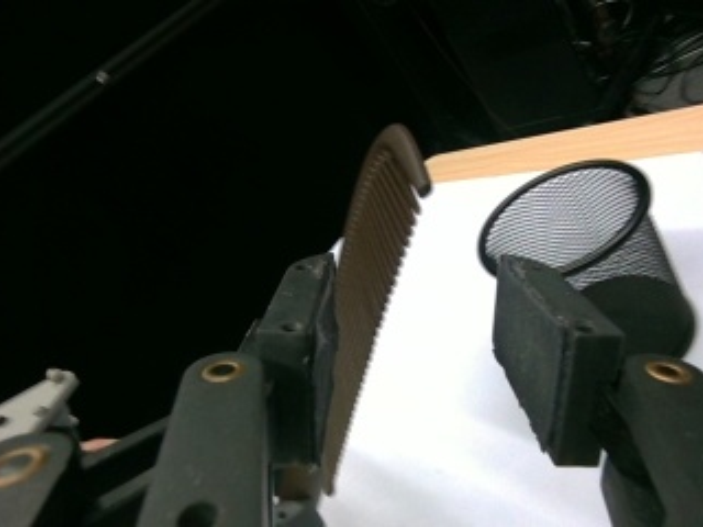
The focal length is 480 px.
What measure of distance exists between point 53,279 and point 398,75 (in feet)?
3.59

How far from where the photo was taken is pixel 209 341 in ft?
4.49

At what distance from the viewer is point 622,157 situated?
42.7 cm

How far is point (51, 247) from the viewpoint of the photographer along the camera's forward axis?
1151mm

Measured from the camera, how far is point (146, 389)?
4.258ft

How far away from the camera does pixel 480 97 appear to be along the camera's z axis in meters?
1.60

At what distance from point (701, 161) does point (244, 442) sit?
0.40 meters

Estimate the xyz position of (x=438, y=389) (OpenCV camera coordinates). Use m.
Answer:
(0.063, 0.091, 0.342)

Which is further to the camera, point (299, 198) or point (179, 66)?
point (299, 198)

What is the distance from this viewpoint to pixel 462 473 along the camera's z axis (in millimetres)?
284

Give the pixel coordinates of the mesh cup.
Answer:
(581, 236)

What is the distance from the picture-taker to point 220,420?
63mm

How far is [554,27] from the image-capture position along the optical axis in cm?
139.6

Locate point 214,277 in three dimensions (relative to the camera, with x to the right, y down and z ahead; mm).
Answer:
(-381, 40, 1352)

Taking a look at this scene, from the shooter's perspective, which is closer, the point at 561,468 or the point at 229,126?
the point at 561,468

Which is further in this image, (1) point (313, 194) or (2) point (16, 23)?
(1) point (313, 194)

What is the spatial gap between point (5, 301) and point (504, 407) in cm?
121.4

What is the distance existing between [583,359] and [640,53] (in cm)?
196.0

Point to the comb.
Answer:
(372, 264)
